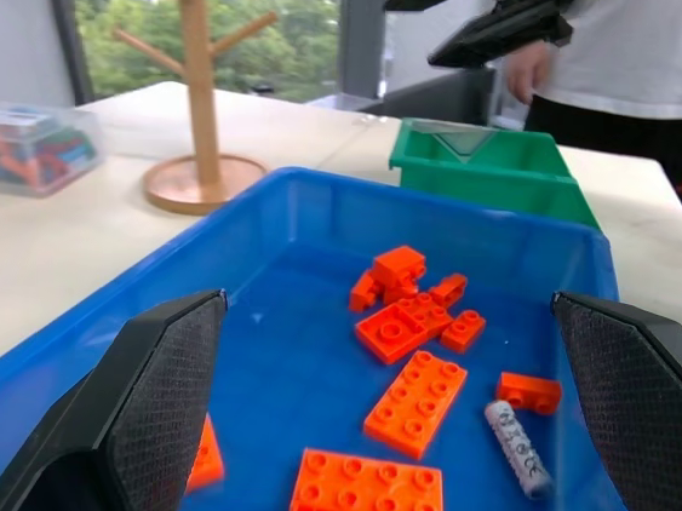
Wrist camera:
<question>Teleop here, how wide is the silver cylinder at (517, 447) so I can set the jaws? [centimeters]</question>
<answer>1.4</answer>
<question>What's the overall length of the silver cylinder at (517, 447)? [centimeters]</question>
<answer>4.7</answer>
